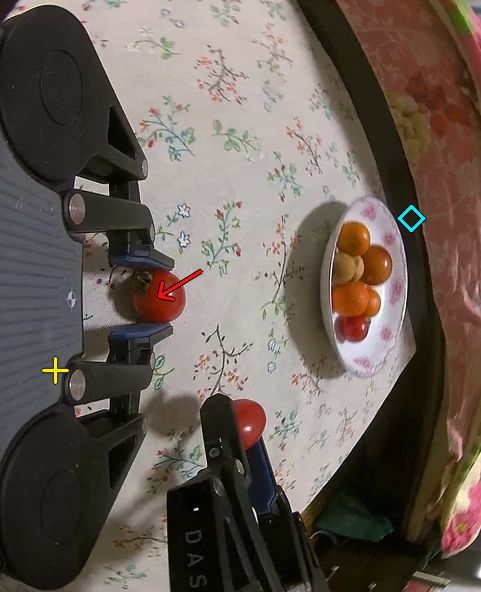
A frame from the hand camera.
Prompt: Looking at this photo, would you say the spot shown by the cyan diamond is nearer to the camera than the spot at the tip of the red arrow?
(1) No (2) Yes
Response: 1

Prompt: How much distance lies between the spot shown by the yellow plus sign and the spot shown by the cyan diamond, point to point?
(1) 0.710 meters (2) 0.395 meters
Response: 2

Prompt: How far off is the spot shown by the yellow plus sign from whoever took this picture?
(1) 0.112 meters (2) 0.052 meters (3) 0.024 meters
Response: 2

